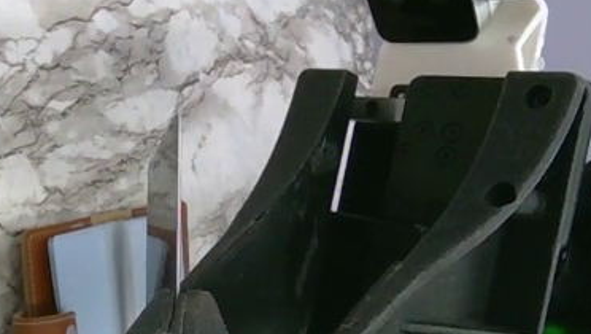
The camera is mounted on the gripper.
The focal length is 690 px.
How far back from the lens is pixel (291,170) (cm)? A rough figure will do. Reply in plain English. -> From the lens, pixel (291,170) is about 23cm away.
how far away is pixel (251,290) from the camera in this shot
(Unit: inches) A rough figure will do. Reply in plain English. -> In camera coordinates, pixel (251,290) has a depth of 9in.
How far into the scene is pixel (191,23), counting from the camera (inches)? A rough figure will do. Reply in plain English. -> Looking through the camera, pixel (191,23) is about 19in away.
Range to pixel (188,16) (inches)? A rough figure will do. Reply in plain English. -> The estimated depth of pixel (188,16) from the camera is 19in.
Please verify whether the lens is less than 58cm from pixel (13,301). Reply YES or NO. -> YES.
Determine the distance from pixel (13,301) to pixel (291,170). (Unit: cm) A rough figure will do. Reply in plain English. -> The actual distance between pixel (13,301) and pixel (291,170) is close to 19cm.
